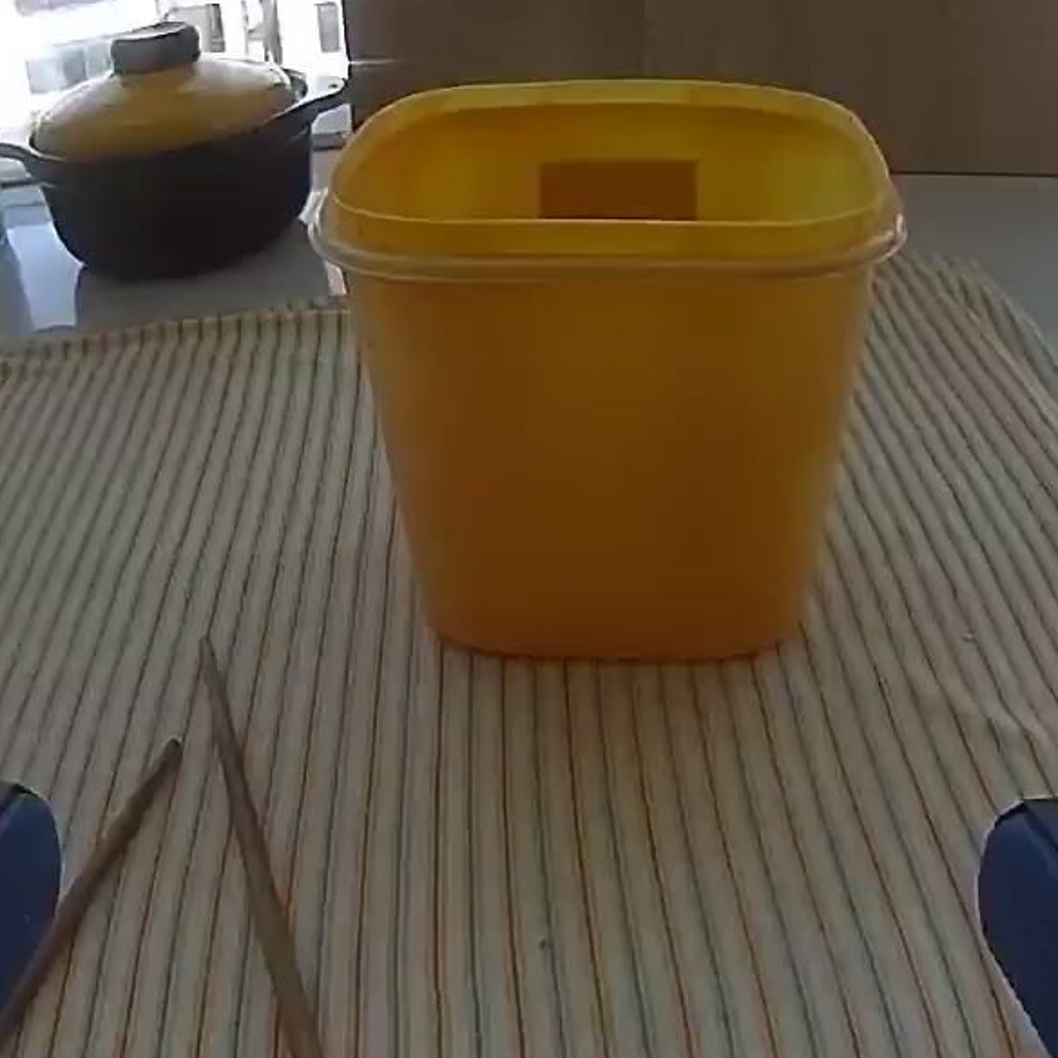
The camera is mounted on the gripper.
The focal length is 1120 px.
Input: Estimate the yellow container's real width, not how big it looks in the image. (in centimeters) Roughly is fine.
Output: 12 centimeters
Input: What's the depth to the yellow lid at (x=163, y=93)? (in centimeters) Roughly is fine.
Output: 54 centimeters
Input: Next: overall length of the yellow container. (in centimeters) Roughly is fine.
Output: 17 centimeters
